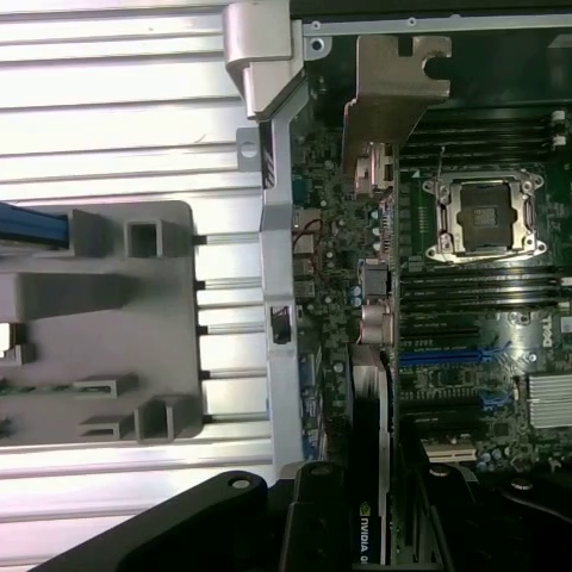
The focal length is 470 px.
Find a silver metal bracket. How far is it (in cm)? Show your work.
Position in the image: (262, 41)
Opposite edges: (226, 62), (303, 57)
Span in the image = sqrt((303 - 226)^2 + (62 - 57)^2) = 77 px
Actual span: about 4.1 cm
Depth = focal length * actual span / span in the image = 470 * 4.1 / 77 = 25.0 cm
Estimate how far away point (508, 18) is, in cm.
24.4
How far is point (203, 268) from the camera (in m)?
0.413
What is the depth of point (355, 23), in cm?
24.2
